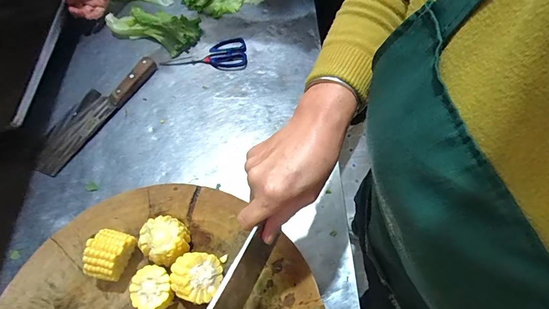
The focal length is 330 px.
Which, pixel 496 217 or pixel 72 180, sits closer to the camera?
pixel 496 217

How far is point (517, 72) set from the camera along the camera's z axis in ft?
0.542

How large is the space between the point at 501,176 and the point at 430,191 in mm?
41

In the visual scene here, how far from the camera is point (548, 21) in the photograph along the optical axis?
0.498 feet

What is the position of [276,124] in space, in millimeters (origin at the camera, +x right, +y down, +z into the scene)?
(4, -55, 607)

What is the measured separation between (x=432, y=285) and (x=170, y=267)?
0.297m

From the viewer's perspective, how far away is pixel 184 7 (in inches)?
30.33

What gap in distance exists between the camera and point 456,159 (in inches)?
7.78

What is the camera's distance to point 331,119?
0.304m

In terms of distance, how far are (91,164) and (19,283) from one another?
0.736 feet

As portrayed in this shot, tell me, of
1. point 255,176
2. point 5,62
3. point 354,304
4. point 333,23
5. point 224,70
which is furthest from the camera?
point 5,62

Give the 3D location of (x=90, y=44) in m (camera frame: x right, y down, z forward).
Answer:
(-0.409, -0.243, 0.724)

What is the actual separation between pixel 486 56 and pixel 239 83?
516 mm

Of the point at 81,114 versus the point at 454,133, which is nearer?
the point at 454,133

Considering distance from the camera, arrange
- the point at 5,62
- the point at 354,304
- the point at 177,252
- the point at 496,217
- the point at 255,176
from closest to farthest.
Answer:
the point at 496,217, the point at 255,176, the point at 177,252, the point at 354,304, the point at 5,62

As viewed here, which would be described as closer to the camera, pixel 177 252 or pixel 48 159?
pixel 177 252

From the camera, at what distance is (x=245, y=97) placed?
2.107 ft

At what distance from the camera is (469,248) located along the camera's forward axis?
19.4 cm

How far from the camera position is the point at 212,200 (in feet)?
1.491

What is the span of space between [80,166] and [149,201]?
22.0 cm

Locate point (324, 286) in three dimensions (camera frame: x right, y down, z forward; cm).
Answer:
(7.2, 19.2, 47.4)

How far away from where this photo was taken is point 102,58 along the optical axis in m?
0.704

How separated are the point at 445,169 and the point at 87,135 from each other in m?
0.608
